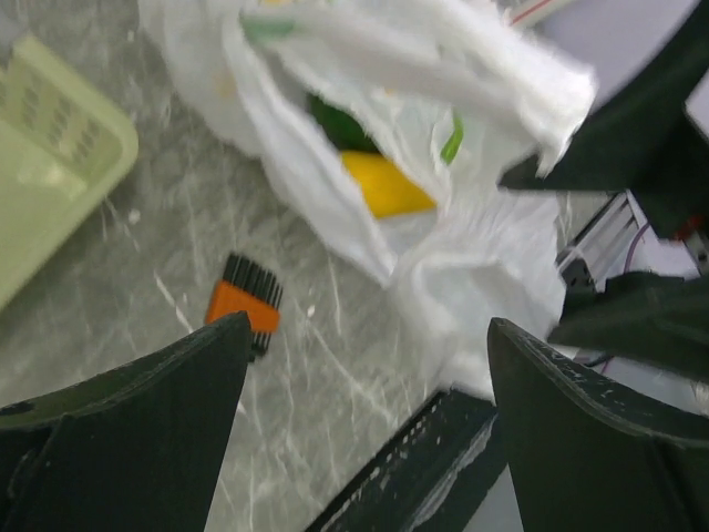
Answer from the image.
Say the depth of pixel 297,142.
21.1 centimeters
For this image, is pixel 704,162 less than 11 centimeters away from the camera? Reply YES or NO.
NO
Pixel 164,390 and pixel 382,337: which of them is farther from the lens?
pixel 382,337
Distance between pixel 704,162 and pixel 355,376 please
28.6 centimeters
